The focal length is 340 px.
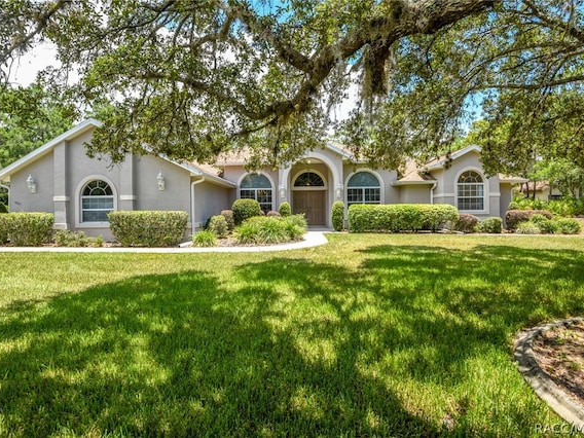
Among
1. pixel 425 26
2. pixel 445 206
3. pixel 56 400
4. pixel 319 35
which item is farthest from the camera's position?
pixel 445 206

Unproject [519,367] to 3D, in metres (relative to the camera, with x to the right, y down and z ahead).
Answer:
(2.17, 1.42, 3.27)

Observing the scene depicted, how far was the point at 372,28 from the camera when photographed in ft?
15.8

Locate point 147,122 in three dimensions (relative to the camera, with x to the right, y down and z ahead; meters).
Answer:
(-3.50, -2.32, 8.16)

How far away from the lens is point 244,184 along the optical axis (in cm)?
2032

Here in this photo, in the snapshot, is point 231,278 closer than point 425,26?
No

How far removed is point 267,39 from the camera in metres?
5.87

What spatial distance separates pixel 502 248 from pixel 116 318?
39.3ft

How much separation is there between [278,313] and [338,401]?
7.51 ft

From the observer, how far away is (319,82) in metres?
5.89

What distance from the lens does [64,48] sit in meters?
6.79

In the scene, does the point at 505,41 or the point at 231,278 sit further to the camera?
the point at 505,41

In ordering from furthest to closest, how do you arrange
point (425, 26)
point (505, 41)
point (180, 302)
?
point (505, 41), point (180, 302), point (425, 26)

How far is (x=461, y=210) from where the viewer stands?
1962 cm

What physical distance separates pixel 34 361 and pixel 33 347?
44 cm

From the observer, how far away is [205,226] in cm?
1642

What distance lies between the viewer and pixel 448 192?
1931 cm

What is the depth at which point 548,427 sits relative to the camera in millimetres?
2393

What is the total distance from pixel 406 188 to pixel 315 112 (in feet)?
43.6

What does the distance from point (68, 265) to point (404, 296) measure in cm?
839

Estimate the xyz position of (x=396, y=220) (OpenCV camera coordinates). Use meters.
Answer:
(5.44, 0.08, 17.81)

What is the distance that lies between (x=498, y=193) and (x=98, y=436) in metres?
21.6

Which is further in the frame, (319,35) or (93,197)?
(93,197)
